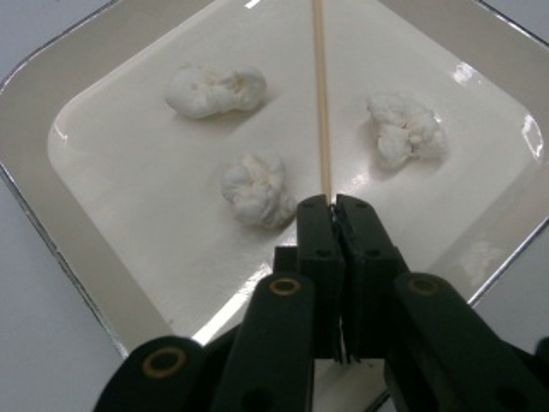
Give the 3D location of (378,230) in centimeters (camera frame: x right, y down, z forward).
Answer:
(2.3, 0.6, 8.2)

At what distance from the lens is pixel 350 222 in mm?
86

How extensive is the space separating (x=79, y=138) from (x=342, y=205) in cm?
10.0

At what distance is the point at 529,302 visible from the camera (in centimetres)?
10.4

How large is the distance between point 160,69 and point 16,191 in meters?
0.066

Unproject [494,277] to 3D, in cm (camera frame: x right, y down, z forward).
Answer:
(6.5, 2.1, 10.6)

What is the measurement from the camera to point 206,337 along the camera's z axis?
109mm

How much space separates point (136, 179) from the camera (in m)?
0.129

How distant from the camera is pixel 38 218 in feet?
0.353

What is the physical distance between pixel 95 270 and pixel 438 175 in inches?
4.27

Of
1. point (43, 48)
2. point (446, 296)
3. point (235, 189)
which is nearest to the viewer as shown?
point (446, 296)

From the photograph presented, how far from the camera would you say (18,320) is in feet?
0.386

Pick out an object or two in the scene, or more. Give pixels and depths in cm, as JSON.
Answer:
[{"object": "tray", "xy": [529, 129], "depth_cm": 12.0}]

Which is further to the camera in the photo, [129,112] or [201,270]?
[129,112]

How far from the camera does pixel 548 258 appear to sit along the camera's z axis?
108mm

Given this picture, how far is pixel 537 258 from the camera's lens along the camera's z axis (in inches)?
4.27

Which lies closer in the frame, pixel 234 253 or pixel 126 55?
pixel 234 253

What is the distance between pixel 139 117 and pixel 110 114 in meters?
0.011
